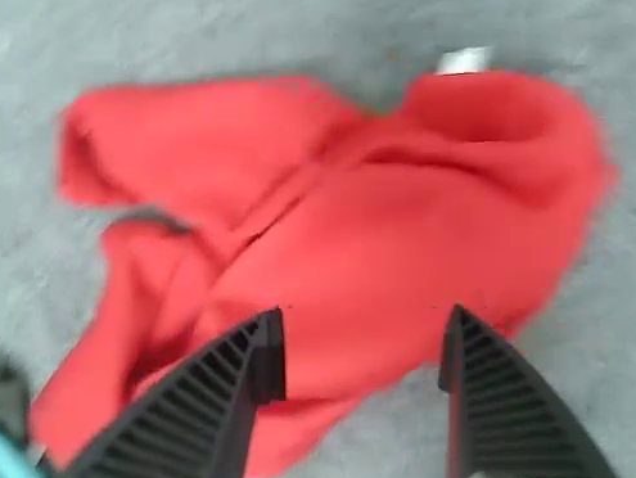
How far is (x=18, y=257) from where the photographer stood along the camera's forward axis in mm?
310

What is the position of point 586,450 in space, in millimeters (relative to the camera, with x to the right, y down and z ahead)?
(39, 31, 85)

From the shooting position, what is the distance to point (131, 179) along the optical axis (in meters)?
0.290

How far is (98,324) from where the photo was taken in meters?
0.273

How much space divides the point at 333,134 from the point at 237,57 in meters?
0.073

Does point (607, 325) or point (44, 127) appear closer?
point (607, 325)

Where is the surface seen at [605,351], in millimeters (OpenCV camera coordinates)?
(133, 52, 271)

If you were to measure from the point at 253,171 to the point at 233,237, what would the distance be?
0.109 ft

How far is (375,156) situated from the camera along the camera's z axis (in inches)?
10.19

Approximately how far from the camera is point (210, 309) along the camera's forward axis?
0.270m

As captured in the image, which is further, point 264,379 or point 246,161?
point 246,161

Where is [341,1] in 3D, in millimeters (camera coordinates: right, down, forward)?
(12, -121, 294)

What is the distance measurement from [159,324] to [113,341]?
2.2 centimetres

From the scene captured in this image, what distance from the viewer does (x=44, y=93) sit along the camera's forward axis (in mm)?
313

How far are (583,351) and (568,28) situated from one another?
0.154 m

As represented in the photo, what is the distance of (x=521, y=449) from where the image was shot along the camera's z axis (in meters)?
0.087

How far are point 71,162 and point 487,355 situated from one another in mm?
248

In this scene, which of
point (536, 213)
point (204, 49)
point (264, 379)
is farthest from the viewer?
point (204, 49)

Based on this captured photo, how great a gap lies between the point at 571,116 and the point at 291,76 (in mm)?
134

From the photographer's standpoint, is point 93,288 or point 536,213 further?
point 93,288

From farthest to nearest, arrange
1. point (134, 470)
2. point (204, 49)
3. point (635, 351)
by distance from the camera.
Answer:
1. point (204, 49)
2. point (635, 351)
3. point (134, 470)

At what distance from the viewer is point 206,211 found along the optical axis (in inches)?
11.19

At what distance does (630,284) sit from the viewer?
0.889ft
